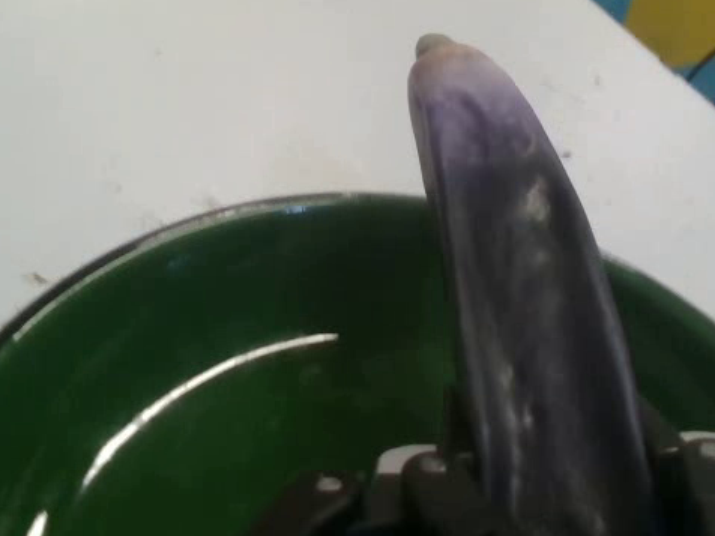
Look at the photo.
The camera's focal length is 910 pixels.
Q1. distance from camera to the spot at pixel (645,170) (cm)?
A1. I'd say 35.8 cm.

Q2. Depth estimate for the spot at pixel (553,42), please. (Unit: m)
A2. Close to 0.416 m.

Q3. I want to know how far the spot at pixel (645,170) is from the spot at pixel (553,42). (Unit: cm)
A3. roughly 9.0 cm

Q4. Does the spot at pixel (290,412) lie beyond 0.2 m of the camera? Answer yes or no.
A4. yes

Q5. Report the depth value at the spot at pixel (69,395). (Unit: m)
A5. 0.229 m or so.

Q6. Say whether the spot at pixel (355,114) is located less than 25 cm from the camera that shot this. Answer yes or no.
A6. no

